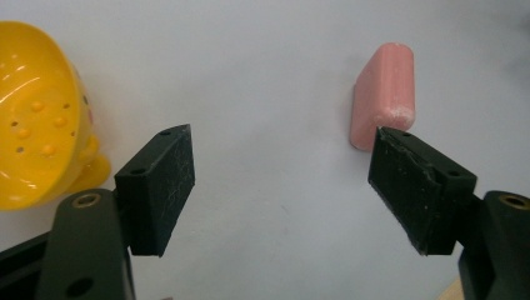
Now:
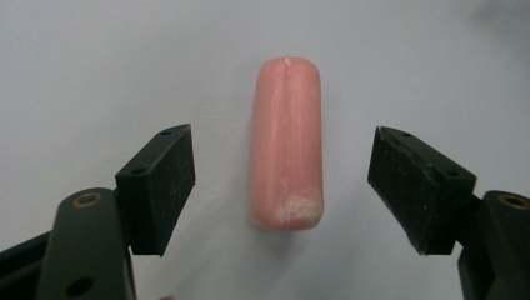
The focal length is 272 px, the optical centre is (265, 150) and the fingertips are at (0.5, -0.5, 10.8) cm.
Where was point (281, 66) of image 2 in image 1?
[392, 48]
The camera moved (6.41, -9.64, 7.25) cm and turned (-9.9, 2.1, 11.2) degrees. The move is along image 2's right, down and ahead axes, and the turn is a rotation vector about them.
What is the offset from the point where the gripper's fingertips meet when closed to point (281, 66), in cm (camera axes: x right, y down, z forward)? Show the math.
Same point in image 1: (392, 48)
Lens distortion: small
Without the rotation = (392, 48) rotated by (9.9, -2.1, -11.2) degrees = (363, -32)
Parallax in y = -32 - 66 = -98 px
Pixels from centre = -32 - 150 = -182 px
Depth = (focal length · move down - pixels from centre · move ahead) / parallax = (272 · (-9.64) - (-182) · 7.25) / (-98) = (-2622.08 - (-1319.5)) / (-98) = -1302.58 / (-98) = 13.3 cm
Right of the camera = (x - centre x) · depth / focal length = (281 - 265) · 13.3 / 272 = 0.8 cm
Down from the camera = (y - centre y) · depth / focal length = (66 - 150) · 13.3 / 272 = -4.1 cm
Offset = (right, down, depth) - fingertips = (0.8, -4.1, 13.3) - (0.5, -0.5, 10.8) = (0.3, -3.6, 2.5) cm
Between the fingers? no
